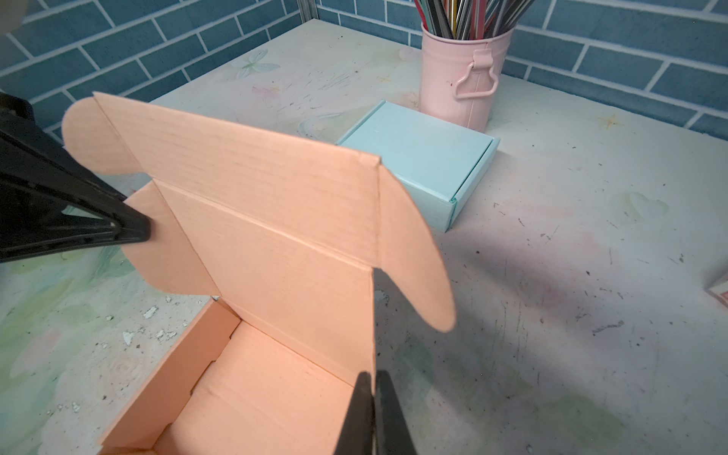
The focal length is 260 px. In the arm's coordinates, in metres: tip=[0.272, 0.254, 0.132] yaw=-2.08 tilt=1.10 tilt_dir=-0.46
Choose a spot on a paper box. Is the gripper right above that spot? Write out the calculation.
Paper box: pixel (279, 215)
Spot straight below the gripper: (383, 411)
Error right in the image ≈ -0.031 m
Error up in the image ≈ 0.051 m
Image right, in the arm's axes = (cos(yaw), sin(yaw)) = (cos(-2.08), sin(-2.08)) = (-0.487, -0.873)
Image up, in the arm's axes = (-sin(yaw), cos(yaw)) = (0.873, -0.487)
Move = error right · image right + error up · image up = -0.031 · (-0.487, -0.873) + 0.051 · (0.873, -0.487) = (0.060, 0.002) m
New position = tip + move = (0.272, 0.254) + (0.060, 0.002) = (0.332, 0.256) m
Distance to move = √(0.060² + 0.002²) = 0.060 m
Lined up (within 0.02 m)? 0.060 ≥ 0.02, so no
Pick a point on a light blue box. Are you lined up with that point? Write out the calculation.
Light blue box: pixel (438, 155)
Spot straight below the gripper: (383, 411)
Error right in the image ≈ 0.070 m
Error up in the image ≈ 0.211 m
Image right, in the arm's axes = (cos(yaw), sin(yaw)) = (cos(-2.08), sin(-2.08)) = (-0.487, -0.873)
Image up, in the arm's axes = (-sin(yaw), cos(yaw)) = (0.873, -0.487)
Move = error right · image right + error up · image up = 0.070 · (-0.487, -0.873) + 0.211 · (0.873, -0.487) = (0.150, -0.164) m
New position = tip + move = (0.272, 0.254) + (0.150, -0.164) = (0.422, 0.090) m
Distance to move = √(0.150² + (-0.164)²) = 0.222 m
Lined up (within 0.02 m)? 0.222 ≥ 0.02, so no
